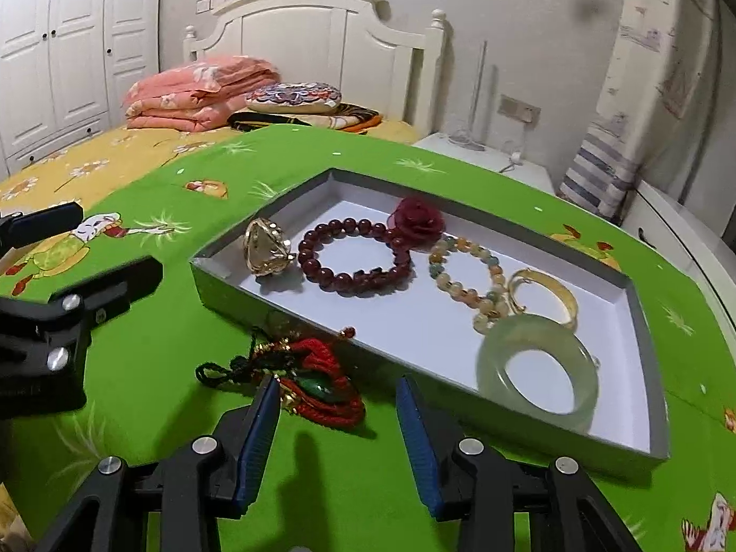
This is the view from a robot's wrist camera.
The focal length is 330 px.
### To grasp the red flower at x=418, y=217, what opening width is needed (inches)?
around 1.6 inches

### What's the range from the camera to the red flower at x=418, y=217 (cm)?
around 23.8 centimetres

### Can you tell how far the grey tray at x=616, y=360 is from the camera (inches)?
around 6.7 inches

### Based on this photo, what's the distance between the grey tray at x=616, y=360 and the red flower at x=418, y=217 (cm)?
around 19.0 centimetres

